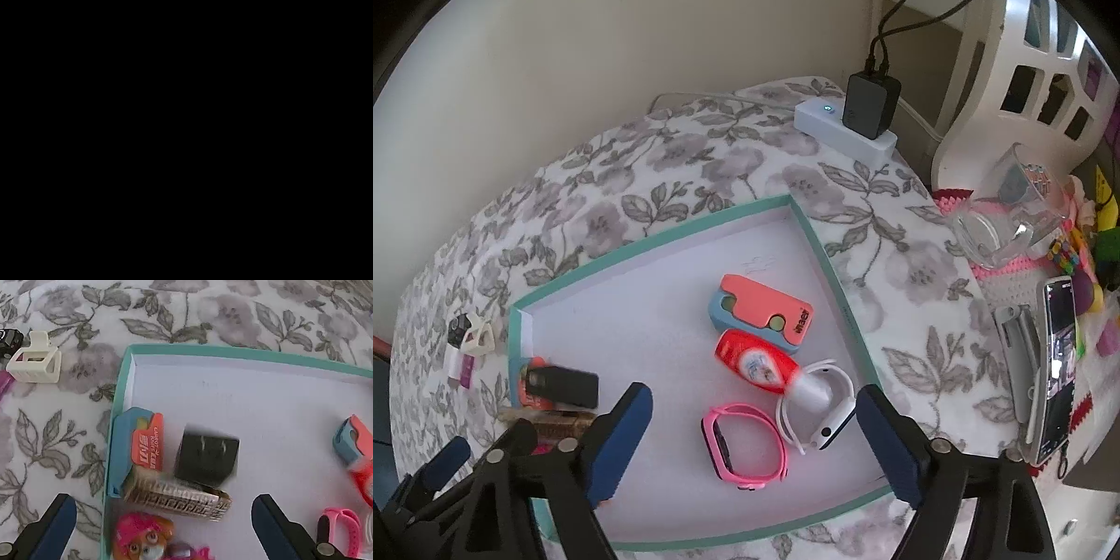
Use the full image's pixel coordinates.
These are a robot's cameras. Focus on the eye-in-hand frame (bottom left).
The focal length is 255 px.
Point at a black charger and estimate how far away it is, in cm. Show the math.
Position in the image: (205, 456)
Edges: (178, 451), (234, 465)
Apparent size = sqrt((234 - 178)**2 + (465 - 451)**2) = 58 px
Physical size ~ 3.7 cm
Distance from the camera = focal length * physical size / apparent size = 255 * 3.7 / 58 = 16.3 cm
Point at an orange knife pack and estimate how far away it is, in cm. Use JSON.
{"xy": [142, 451], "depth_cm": 18.5}
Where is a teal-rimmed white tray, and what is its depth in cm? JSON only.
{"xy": [118, 410], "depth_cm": 20.3}
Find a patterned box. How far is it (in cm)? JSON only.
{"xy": [180, 501], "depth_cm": 16.9}
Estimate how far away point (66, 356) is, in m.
0.251
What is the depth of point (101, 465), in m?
0.214
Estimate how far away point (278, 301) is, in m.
0.267
